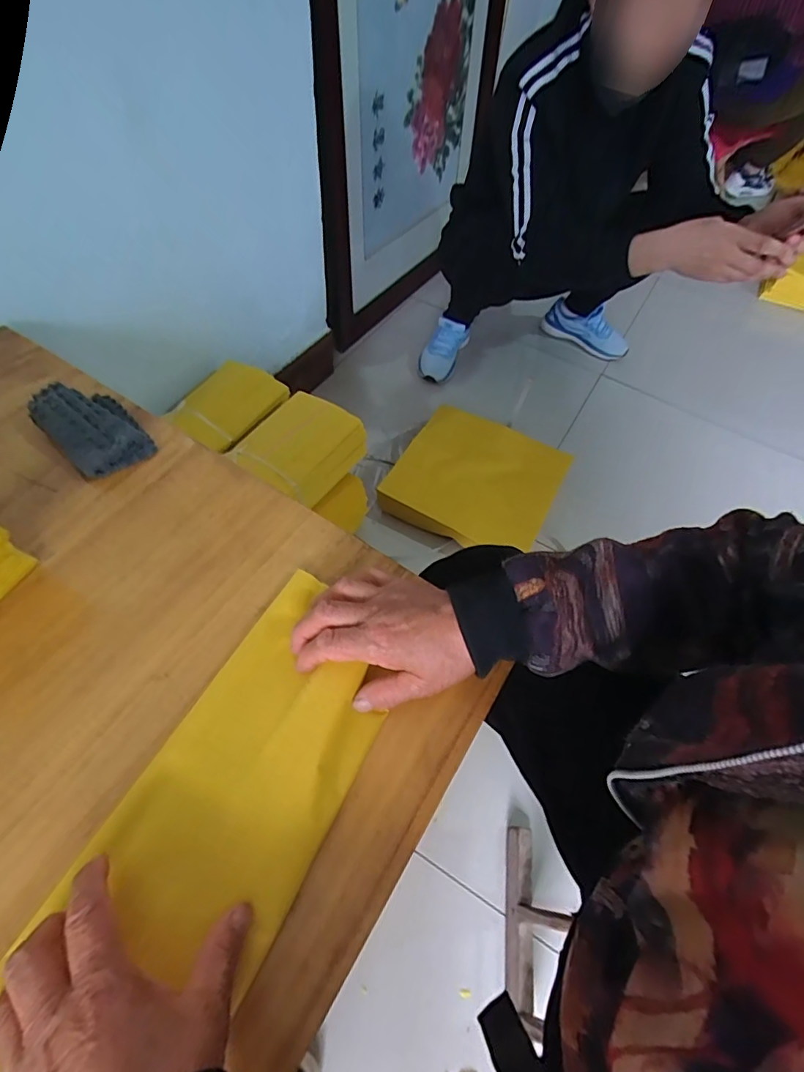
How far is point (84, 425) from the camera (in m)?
0.451
